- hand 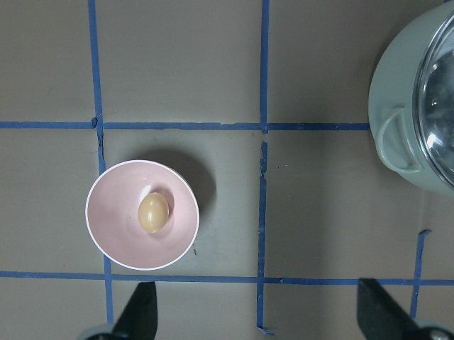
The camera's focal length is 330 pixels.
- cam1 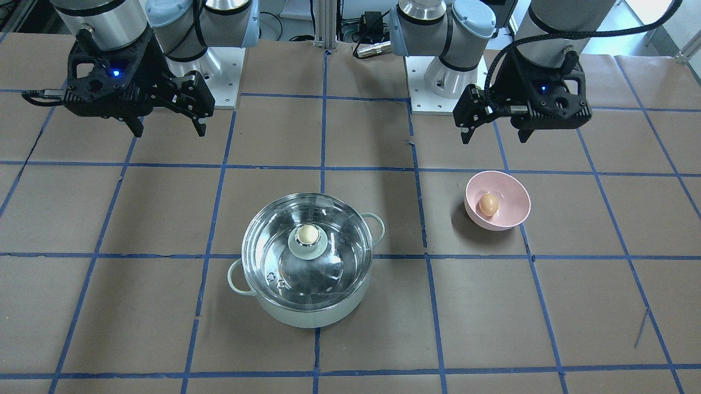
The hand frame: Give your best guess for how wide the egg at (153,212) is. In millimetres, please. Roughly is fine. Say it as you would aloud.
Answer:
forty-two millimetres
